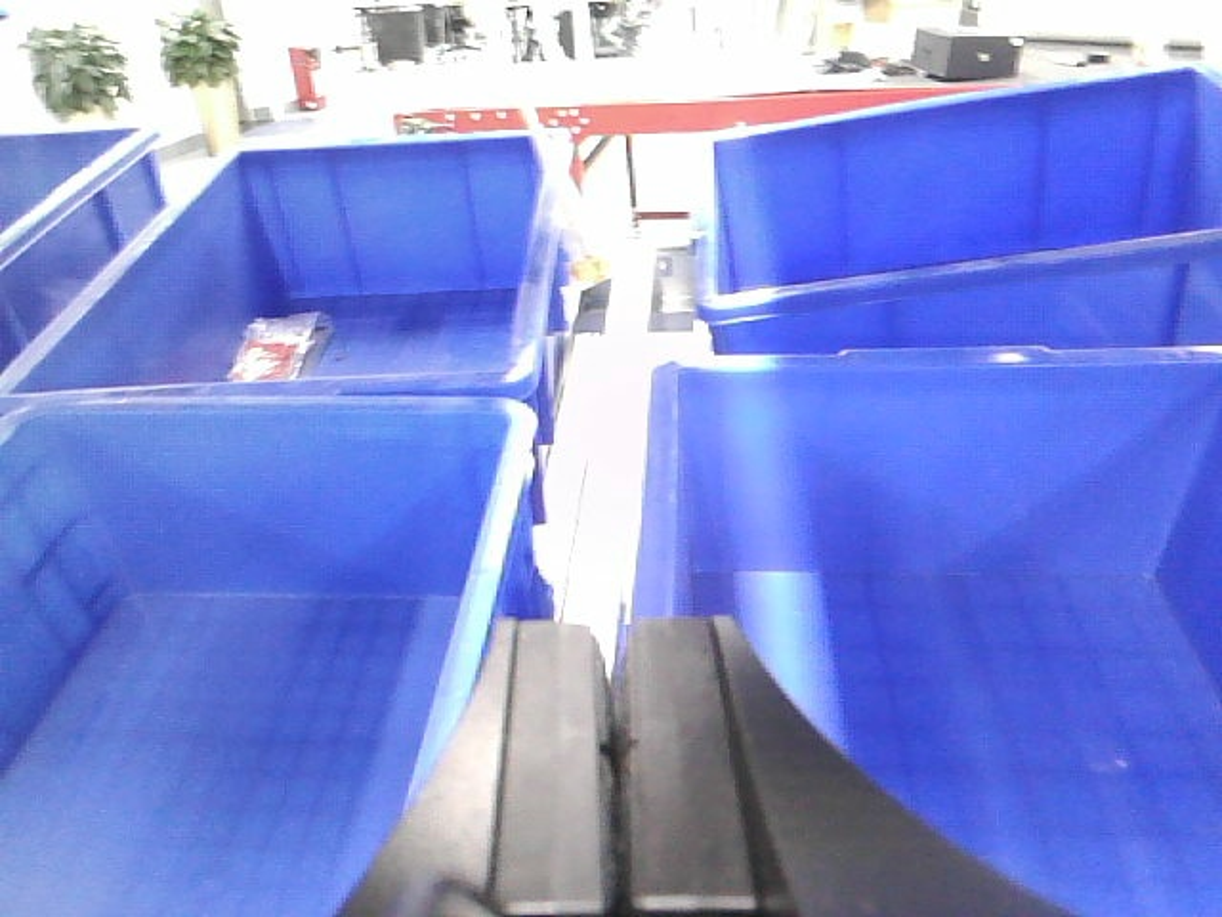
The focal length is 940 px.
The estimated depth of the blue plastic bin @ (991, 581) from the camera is 63.7cm.
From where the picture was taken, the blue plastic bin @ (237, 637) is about 63.0cm away.
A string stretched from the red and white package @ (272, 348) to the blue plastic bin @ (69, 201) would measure 19.9cm.
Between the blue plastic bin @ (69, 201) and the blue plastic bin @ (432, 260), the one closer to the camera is the blue plastic bin @ (69, 201).
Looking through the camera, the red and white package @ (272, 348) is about 88.6cm away.
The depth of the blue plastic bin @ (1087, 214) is 88.8cm.
